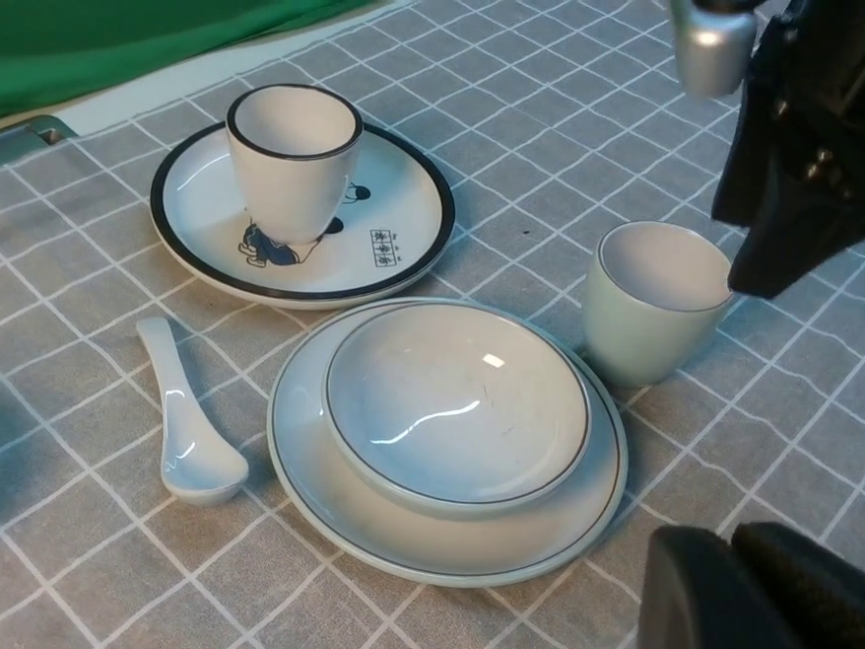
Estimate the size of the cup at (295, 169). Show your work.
Actual span: about 9.3 cm
Opposite edges: (295, 85), (295, 244)
Apparent span = 244 - 85 = 159 px
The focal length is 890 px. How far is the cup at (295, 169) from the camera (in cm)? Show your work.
Depth = focal length * actual span / apparent span = 890 * 9.3 / 159 = 52.1 cm
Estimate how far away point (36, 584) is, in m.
0.392
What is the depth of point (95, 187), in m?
0.576
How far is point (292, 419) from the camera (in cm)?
45.3
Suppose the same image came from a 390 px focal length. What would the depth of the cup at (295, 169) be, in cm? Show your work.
Depth = focal length * actual span / apparent span = 390 * 9.3 / 159 = 22.8 cm
